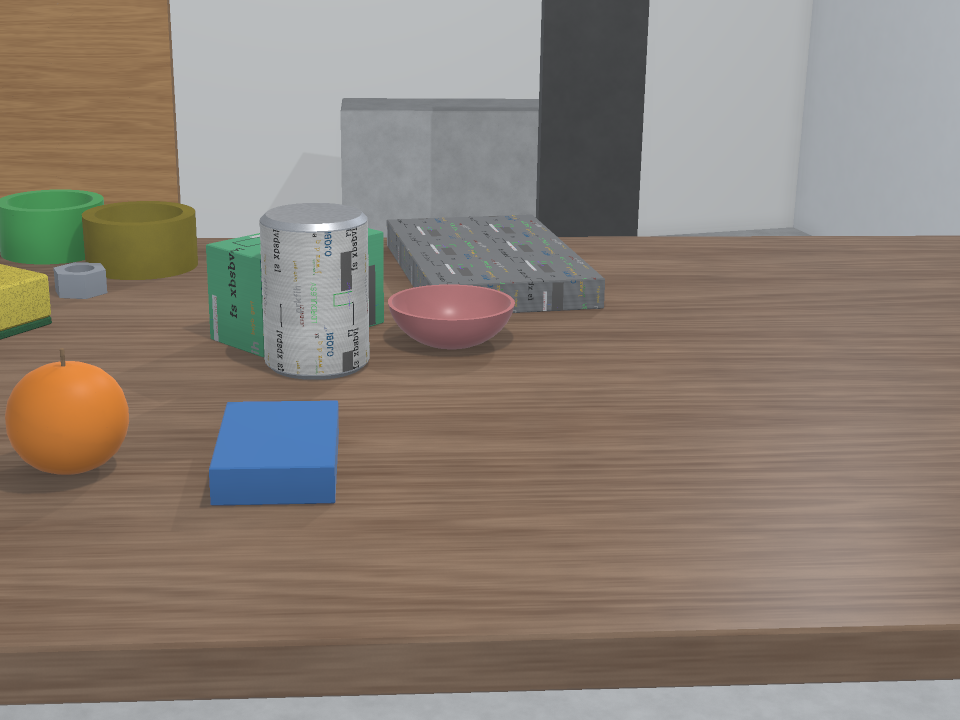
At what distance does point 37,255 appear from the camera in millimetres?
1243

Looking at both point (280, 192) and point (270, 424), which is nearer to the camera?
point (270, 424)

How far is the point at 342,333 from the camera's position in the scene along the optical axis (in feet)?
3.144

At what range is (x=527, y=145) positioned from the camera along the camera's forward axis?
4.223 meters

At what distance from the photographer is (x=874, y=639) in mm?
653

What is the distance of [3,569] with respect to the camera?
0.694 meters

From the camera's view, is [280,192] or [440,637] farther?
[280,192]

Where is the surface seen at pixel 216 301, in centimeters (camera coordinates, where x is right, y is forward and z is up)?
(-19.4, 103.1, 4.3)

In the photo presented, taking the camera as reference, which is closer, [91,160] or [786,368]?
[786,368]

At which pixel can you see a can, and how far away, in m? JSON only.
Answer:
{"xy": [315, 290], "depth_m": 0.942}

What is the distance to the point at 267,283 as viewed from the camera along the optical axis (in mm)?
956

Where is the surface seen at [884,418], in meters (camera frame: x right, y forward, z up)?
(0.264, 0.911, -0.038)

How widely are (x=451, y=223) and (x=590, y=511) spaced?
0.585 m

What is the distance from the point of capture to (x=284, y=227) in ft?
3.060

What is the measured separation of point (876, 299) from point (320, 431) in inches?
22.38

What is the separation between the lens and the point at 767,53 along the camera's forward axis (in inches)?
202.61

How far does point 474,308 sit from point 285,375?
0.586 feet

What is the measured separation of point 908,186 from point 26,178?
9.195ft
